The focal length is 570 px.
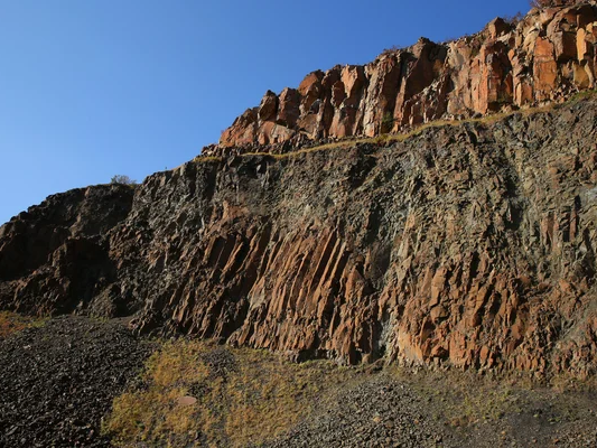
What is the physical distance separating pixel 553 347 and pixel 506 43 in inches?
858

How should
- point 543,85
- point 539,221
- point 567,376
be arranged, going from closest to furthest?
point 567,376, point 539,221, point 543,85

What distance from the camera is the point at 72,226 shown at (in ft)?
148

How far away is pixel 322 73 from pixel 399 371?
94.5 ft

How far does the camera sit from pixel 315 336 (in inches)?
1135

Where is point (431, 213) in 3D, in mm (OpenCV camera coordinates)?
(6948, -556, 29963)

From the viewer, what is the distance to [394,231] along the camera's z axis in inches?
1220

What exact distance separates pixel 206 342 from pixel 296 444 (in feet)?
36.2

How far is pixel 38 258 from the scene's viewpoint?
140 feet

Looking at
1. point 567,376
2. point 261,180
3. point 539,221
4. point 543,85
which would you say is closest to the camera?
point 567,376

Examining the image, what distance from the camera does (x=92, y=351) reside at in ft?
103

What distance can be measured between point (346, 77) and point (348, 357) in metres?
24.6

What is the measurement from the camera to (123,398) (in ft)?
90.0

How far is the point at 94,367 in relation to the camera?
29.7 meters

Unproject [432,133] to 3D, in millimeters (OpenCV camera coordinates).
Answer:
(8001, -5372, 34218)

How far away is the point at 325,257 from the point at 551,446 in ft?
51.1

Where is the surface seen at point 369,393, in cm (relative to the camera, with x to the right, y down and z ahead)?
(298, 717, 2423)

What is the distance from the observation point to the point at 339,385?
25649 millimetres

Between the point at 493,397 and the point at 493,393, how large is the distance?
0.18 meters

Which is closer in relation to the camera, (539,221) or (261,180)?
(539,221)

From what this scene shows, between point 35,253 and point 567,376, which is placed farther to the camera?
point 35,253

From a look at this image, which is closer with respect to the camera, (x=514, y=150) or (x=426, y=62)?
(x=514, y=150)

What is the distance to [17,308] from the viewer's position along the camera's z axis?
37.8 meters
